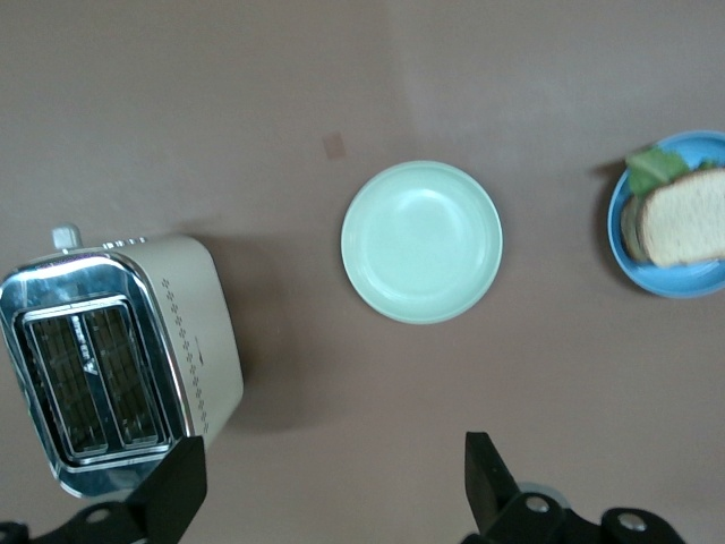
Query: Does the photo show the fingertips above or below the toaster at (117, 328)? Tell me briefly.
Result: The fingertips appear below the toaster at (117, 328) in the photo.
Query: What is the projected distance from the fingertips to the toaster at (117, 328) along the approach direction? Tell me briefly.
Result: About 25.4 centimeters, forward only.
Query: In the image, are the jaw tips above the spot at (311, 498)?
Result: Yes.
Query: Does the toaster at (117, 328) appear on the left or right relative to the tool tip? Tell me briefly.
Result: Confirmed: left.
